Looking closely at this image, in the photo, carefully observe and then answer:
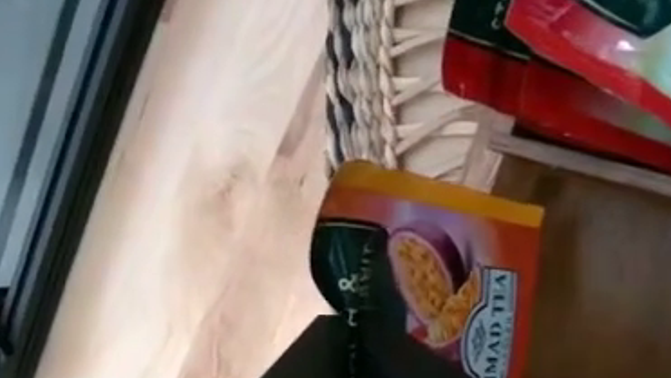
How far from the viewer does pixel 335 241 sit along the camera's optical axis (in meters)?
0.104

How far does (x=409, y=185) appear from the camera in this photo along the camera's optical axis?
0.377 ft

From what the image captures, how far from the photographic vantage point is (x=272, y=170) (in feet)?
0.779

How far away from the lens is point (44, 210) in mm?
289

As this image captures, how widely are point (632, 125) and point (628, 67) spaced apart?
12 millimetres

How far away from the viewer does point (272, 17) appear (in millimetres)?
242

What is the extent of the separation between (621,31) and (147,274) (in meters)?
0.224

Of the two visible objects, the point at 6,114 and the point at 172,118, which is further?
the point at 6,114

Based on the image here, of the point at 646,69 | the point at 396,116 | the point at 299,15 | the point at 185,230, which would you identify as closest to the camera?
the point at 646,69

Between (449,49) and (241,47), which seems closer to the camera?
(449,49)

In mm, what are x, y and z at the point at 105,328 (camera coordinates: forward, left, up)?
(283, 116, -70)

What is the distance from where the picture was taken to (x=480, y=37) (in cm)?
12.1

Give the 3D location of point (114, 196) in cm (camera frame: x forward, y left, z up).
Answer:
(28.5, 11.0, -0.4)

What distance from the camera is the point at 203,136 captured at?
25.7cm

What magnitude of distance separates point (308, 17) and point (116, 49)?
98 millimetres

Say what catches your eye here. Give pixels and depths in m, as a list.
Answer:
- orange tea sachet (444,293): 0.116 m

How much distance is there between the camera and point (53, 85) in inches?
65.84
